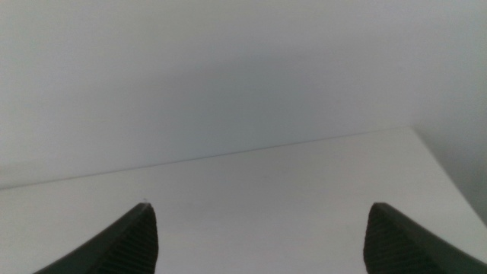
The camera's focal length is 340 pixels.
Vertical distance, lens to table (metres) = 0.34
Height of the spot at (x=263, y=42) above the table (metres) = 0.20
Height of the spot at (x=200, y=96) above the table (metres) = 0.13
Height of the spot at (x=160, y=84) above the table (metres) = 0.16
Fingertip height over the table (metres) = 0.25
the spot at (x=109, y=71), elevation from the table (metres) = 0.20
